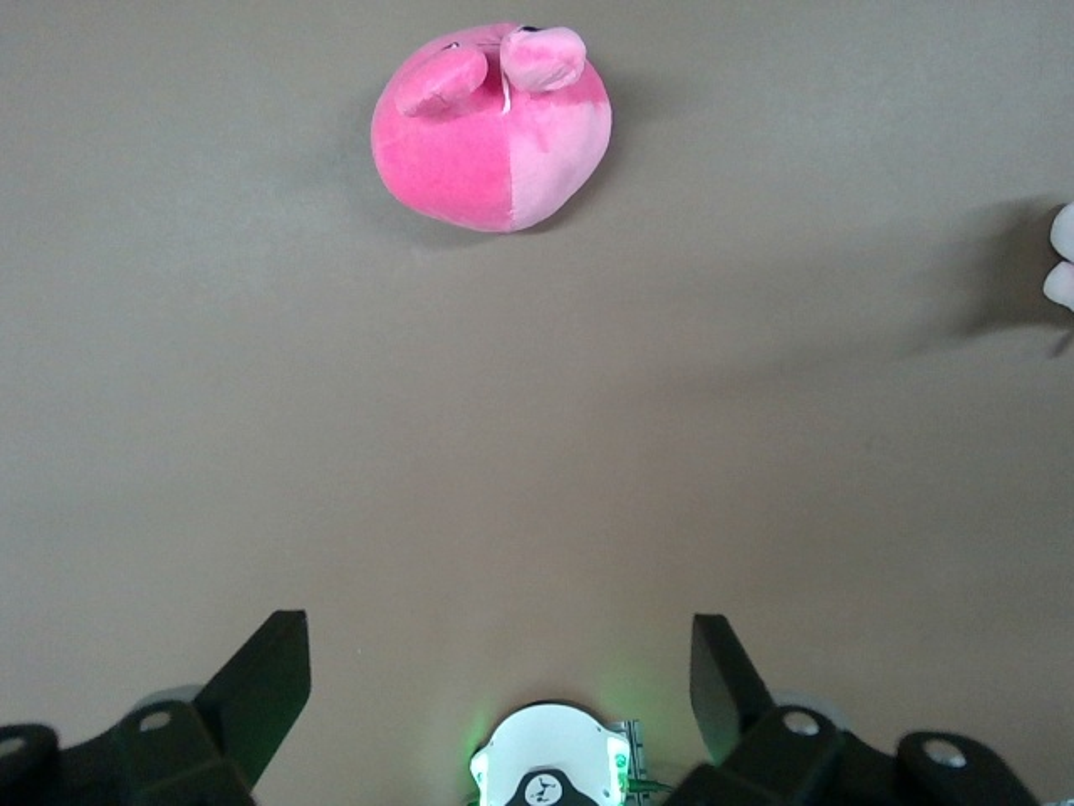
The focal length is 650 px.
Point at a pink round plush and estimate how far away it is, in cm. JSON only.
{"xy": [494, 118], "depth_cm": 43.5}
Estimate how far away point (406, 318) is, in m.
0.625
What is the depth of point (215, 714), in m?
0.114
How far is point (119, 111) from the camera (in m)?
0.576
